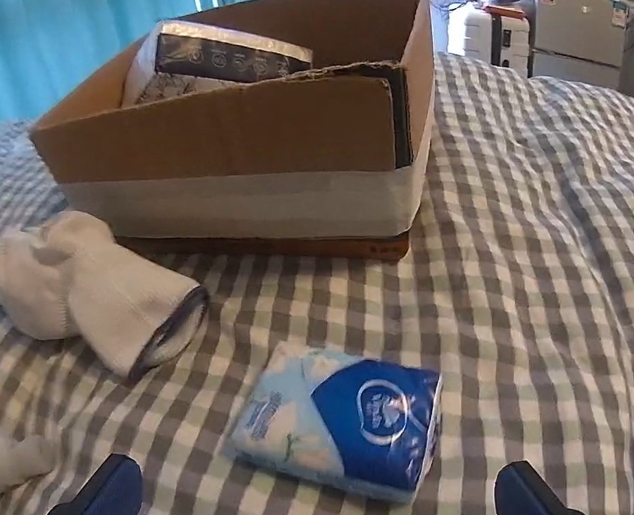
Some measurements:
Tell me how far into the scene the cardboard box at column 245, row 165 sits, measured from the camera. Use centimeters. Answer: 19.3
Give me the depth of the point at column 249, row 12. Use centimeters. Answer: 30.0
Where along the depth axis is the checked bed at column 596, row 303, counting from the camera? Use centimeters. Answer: 19.7
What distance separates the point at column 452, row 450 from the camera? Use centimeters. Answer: 15.0
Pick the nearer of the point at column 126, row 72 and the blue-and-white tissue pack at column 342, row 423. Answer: blue-and-white tissue pack at column 342, row 423
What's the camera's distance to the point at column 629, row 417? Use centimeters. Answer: 15.2
